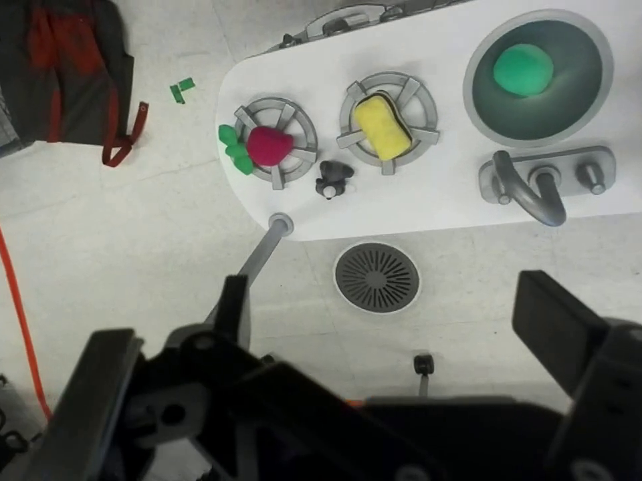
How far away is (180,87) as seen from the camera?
1256mm

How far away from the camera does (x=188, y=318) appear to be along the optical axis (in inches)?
65.01

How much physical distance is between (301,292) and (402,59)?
946 mm

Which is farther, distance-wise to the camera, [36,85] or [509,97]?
[36,85]

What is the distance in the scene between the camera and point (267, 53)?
70.1 centimetres

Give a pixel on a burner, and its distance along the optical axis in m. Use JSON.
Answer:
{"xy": [406, 93], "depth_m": 0.660}

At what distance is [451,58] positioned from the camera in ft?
2.086

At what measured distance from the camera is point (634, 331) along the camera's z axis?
0.124m

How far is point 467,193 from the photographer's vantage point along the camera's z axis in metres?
0.711

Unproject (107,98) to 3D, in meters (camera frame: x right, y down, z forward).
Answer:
(-0.539, -0.359, 1.217)

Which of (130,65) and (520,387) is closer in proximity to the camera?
(130,65)

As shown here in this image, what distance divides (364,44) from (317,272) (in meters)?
0.864

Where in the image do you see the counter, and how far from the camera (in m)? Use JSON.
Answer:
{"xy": [437, 193], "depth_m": 0.723}

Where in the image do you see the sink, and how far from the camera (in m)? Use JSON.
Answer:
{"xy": [579, 101], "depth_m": 0.617}

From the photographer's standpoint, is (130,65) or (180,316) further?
(180,316)

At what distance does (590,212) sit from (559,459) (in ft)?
2.247

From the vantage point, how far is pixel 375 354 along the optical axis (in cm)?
153.0

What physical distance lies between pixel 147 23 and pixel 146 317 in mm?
968

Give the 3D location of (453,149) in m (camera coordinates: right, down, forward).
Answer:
(0.183, -0.126, 0.689)

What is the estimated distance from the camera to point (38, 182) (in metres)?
1.531
